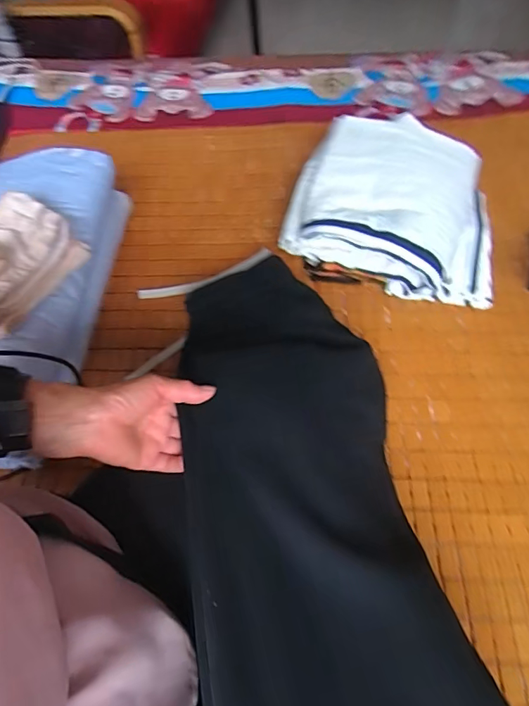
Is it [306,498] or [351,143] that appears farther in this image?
[351,143]

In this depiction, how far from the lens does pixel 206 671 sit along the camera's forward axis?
0.29m

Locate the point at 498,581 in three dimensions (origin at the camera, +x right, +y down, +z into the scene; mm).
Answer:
(242, 236, 455)

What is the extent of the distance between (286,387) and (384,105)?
74.0cm

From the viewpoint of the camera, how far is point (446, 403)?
0.57 metres

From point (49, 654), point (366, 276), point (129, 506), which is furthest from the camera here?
point (366, 276)

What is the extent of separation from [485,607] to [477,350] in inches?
12.38

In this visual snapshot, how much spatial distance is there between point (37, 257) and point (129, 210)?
0.876 ft

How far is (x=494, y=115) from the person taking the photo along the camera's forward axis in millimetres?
849

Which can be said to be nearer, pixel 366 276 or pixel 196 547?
pixel 196 547

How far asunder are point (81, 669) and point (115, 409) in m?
0.17

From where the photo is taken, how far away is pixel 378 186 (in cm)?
63.0

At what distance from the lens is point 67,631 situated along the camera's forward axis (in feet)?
0.80

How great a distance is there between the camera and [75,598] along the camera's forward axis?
0.26 metres

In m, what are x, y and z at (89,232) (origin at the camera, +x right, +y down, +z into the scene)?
(-0.253, -0.174, 0.637)

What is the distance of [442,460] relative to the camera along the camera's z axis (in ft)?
1.73

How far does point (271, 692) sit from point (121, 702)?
0.10 m

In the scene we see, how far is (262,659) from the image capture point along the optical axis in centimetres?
29.5

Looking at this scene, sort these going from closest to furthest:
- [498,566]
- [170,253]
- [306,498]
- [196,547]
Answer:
[196,547]
[306,498]
[498,566]
[170,253]

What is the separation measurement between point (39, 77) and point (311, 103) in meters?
0.63

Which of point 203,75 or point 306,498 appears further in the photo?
point 203,75

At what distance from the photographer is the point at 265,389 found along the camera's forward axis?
1.453 ft

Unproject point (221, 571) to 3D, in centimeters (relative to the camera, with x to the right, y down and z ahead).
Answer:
(-3.1, 16.1, 32.1)
